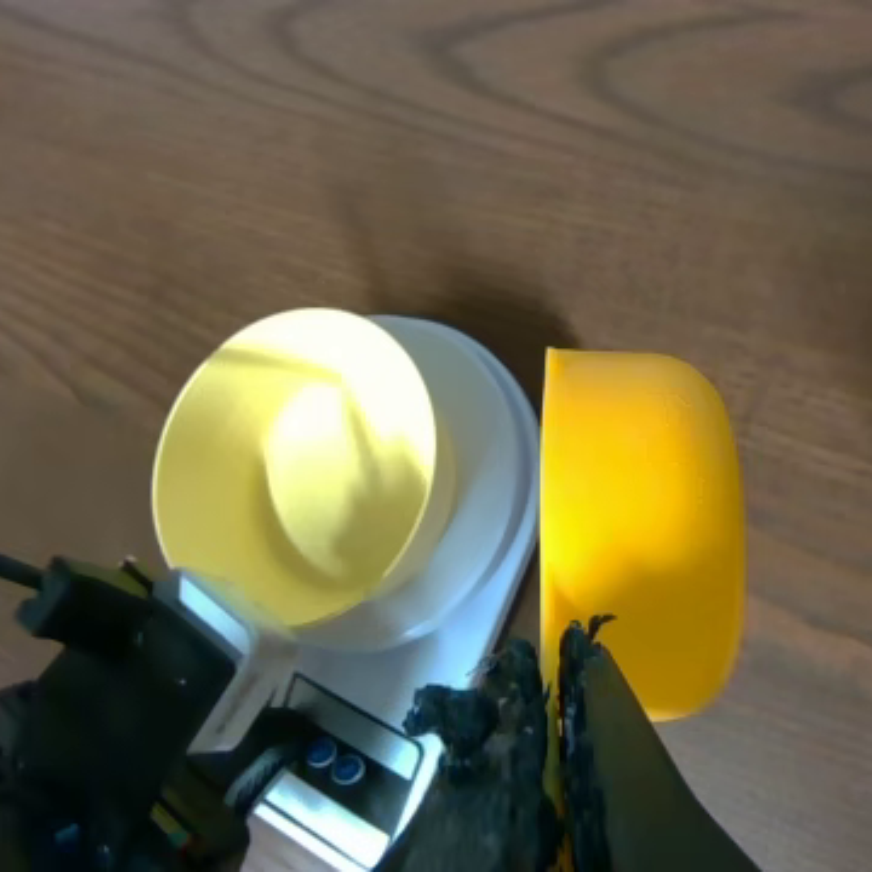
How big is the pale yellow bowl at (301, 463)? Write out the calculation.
Actual size: about 11.4 cm
Edge pixels: (228, 342), (362, 600)
Size in the image = sqrt((362 - 228)^2 + (600 - 342)^2) = 291 px
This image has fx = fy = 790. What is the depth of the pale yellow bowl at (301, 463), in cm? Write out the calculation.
Distance = focal length * actual size / size in the image = 790 * 11.4 / 291 = 30.9 cm
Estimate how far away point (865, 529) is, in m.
0.30
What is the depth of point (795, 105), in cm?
35.6
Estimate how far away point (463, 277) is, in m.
0.38
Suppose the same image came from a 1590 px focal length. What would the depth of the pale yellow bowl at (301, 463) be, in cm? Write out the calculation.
Distance = focal length * actual size / size in the image = 1590 * 11.4 / 291 = 62.3 cm
